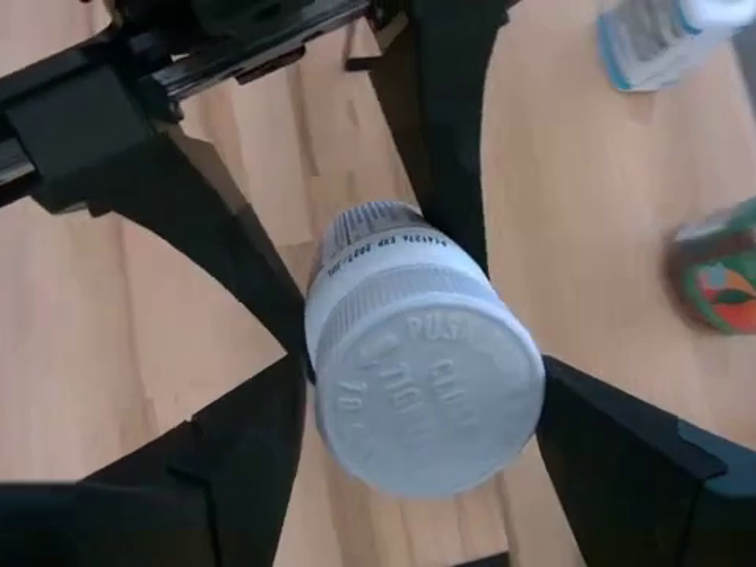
Sideways adjustment for the white bottle at pixel (659,33)? Right: 12.3 cm.
Does the TCP fall short of the white bottle at pixel (659,33) after 20 cm along its heading? True or false? False.
